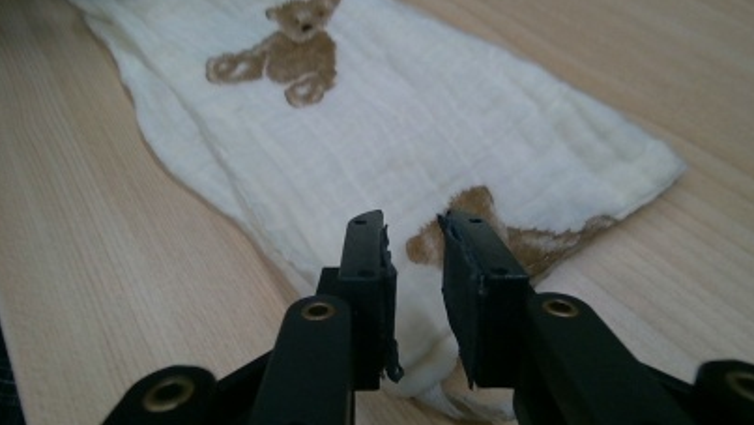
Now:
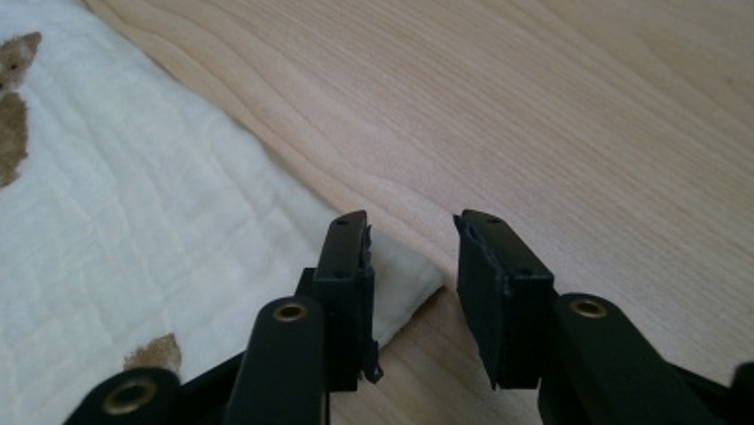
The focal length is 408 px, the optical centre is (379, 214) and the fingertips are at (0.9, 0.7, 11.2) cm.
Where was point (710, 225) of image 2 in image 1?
out of view
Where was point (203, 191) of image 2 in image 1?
[493, 95]
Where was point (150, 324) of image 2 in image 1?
[464, 178]
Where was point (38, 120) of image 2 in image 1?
[343, 50]
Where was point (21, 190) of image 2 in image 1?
[339, 93]
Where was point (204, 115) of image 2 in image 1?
[487, 47]
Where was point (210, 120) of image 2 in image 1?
[490, 50]
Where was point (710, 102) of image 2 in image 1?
out of view
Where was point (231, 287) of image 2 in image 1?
[524, 157]
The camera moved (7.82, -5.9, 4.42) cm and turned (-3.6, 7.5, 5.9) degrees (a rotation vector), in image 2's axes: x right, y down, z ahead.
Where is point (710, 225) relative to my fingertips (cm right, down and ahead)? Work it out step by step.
Same point in image 1: out of view, so can't triangulate
Depth by eye ≈ 12.2 cm
Right of the camera = (x - centre x) × depth / focal length = (710 - 379) × 12.2 / 408 = 9.9 cm
Down from the camera = (y - centre y) × depth / focal length = (225 - 214) × 12.2 / 408 = 0.3 cm
Offset = (right, down, depth) - fingertips = (9.9, 0.3, 12.2) - (0.9, 0.7, 11.2) = (9.0, -0.4, 1.0) cm
Between the fingers? no
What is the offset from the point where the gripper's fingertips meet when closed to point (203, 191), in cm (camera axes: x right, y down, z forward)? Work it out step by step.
Same point in image 1: (493, 95)
Lens distortion: small
With the camera's turn undone = (493, 95) rotated by (3.6, -7.5, -5.9) degrees = (425, 62)
Shift in x = 425 - 203 = 222 px
Pixels from centre = 425 - 379 = 46 px
Depth = (focal length × move right - pixels from centre × move ahead) / shift = (408 × 7.82 - 46 × 4.42) / 222 = (3190.56 - 203.32) / 222 = 2987.24 / 222 = 13.5 cm
Right of the camera = (x - centre x) × depth / focal length = (203 - 379) × 13.5 / 408 = -5.8 cm
Down from the camera = (y - centre y) × depth / focal length = (191 - 214) × 13.5 / 408 = -0.8 cm
Offset = (right, down, depth) - fingertips = (-5.8, -0.8, 13.5) - (0.9, 0.7, 11.2) = (-6.7, -1.5, 2.3) cm
Between the fingers? no
